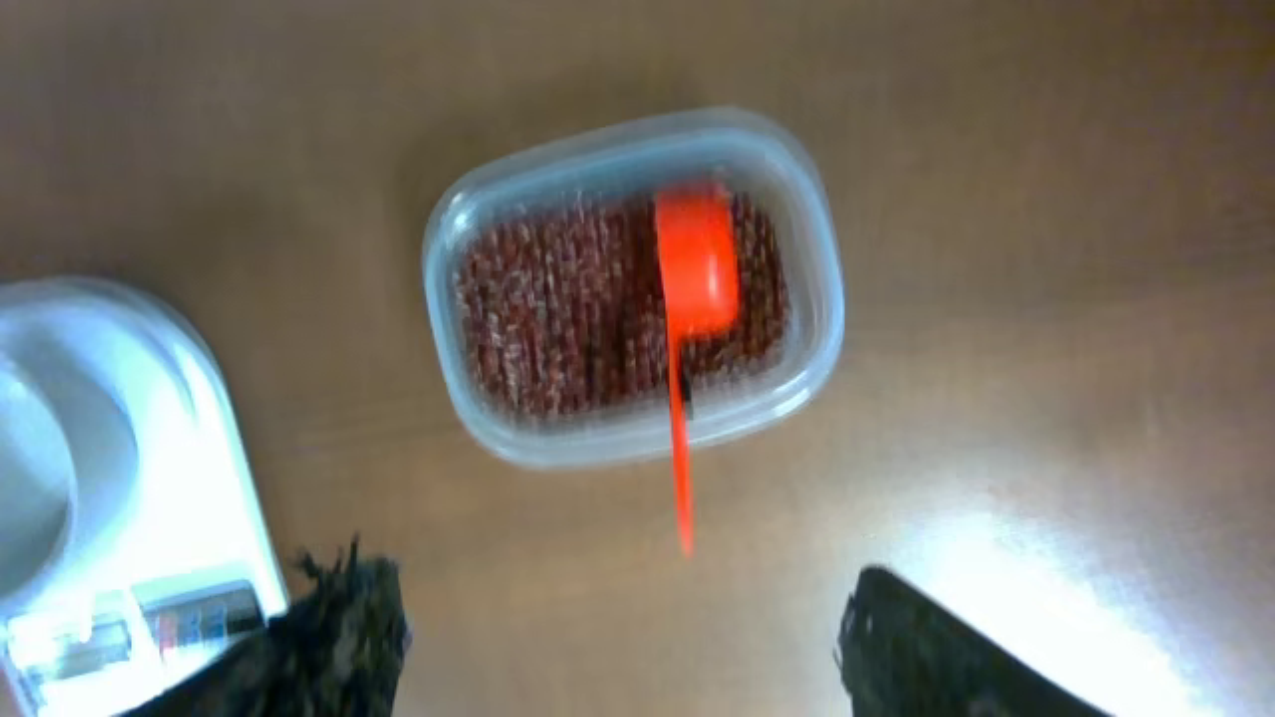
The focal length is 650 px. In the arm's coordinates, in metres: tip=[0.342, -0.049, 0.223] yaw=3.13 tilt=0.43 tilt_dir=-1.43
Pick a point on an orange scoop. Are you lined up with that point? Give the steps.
Orange scoop: pixel (692, 210)
Spot straight below the gripper: (661, 443)
Gap right in the image ≈ 0.011 m
Gap up in the image ≈ 0.091 m
Image right, in the arm's axes = (cos(yaw), sin(yaw)) = (cos(3.13), sin(3.13)) = (-1.000, 0.012)
Image up, in the arm's axes = (-sin(yaw), cos(yaw)) = (-0.012, -1.000)
Move = gap right × image right + gap up × image up = 0.011 × (-1.000, 0.012) + 0.091 × (-0.012, -1.000) = (-0.012, -0.091) m
Target = tip + move = (0.342, -0.049) + (-0.012, -0.091) = (0.330, -0.140) m
Distance to move = √((-0.012)² + (-0.091)²) = 0.092 m
Lined up (within 0.02 m)? 0.092 ≥ 0.02, so no
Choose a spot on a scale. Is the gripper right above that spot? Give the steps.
Scale: pixel (144, 608)
Spot straight below the gripper: (661, 443)
Gap right in the image ≈ -0.266 m
Gap up in the image ≈ -0.097 m
Image right, in the arm's axes = (cos(yaw), sin(yaw)) = (cos(3.13), sin(3.13)) = (-1.000, 0.012)
Image up, in the arm's axes = (-sin(yaw), cos(yaw)) = (-0.012, -1.000)
Move = gap right × image right + gap up × image up = -0.266 × (-1.000, 0.012) + (-0.097) × (-0.012, -1.000) = (0.267, 0.094) m
Target = tip + move = (0.342, -0.049) + (0.267, 0.094) = (0.609, 0.045) m
Distance to move = √(0.267² + 0.094²) = 0.283 m
Lined up (within 0.02 m)? 0.283 ≥ 0.02, so no
